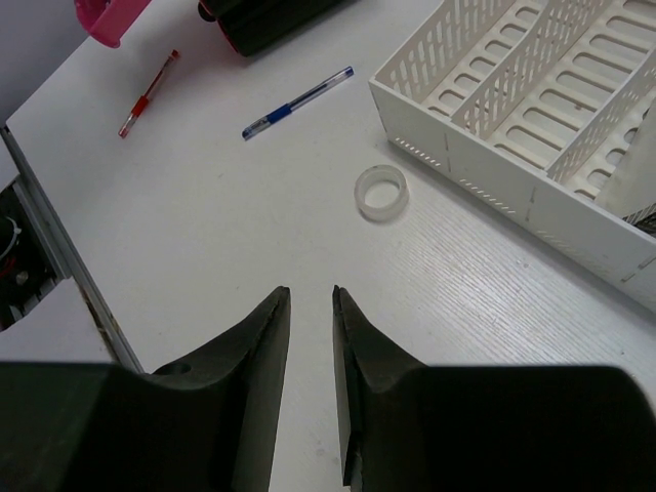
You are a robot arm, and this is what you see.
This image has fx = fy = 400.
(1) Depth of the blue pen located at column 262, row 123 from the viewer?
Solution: roughly 48.0 cm
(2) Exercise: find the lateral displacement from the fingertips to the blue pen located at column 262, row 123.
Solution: 7.4 cm to the left
